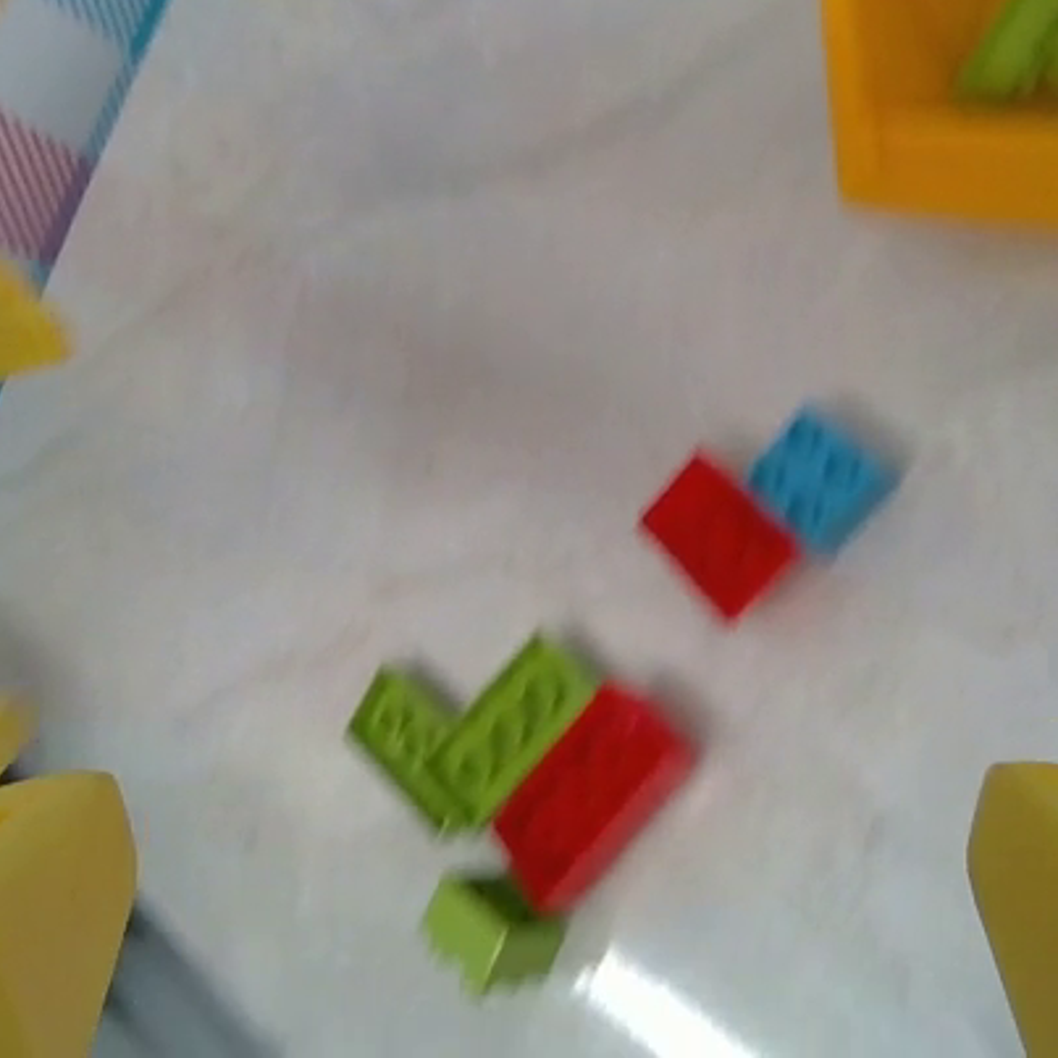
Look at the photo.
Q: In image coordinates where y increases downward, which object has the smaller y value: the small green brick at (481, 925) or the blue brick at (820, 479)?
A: The blue brick
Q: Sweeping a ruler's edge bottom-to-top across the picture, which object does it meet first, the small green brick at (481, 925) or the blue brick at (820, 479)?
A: The small green brick
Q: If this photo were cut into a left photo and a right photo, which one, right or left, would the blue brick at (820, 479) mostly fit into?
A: Right
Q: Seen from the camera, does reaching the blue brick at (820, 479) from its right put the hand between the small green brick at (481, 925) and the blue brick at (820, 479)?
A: No
